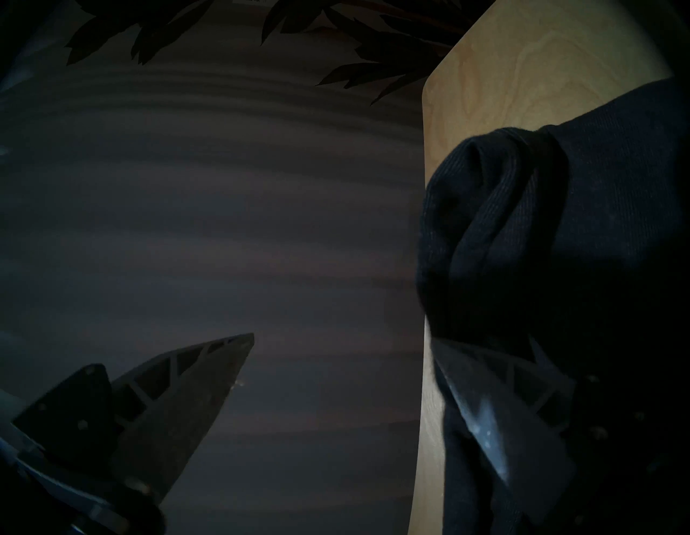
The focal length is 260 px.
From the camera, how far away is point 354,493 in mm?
720

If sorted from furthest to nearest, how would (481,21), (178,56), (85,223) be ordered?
1. (178,56)
2. (85,223)
3. (481,21)

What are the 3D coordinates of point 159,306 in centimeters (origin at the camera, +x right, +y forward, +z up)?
(-46.1, 62.4, -10.3)

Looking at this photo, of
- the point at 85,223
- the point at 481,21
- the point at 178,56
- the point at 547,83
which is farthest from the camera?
the point at 178,56

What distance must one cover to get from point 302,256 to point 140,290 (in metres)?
0.43

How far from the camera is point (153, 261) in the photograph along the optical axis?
0.63 m

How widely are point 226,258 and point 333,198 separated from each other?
1.139 feet

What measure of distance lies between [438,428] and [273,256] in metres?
0.59

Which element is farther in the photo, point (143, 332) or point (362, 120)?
point (362, 120)

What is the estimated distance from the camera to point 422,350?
32.07 inches

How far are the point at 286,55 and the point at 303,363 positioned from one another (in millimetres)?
975

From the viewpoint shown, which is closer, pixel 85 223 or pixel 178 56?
pixel 85 223

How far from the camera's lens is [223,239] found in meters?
0.68

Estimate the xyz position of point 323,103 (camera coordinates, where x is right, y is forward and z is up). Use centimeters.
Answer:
(-5.8, 79.3, 51.6)

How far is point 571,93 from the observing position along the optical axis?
11.7cm

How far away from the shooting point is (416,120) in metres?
0.88

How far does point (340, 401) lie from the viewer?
0.73m

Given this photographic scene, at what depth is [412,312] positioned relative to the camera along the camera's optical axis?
2.671ft

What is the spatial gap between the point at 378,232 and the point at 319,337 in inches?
14.04

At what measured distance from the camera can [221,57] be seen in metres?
0.72

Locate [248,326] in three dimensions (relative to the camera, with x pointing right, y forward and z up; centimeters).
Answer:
(-24.4, 68.0, -16.0)

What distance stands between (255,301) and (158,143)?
20.52 inches

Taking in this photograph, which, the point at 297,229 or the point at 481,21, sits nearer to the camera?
the point at 481,21
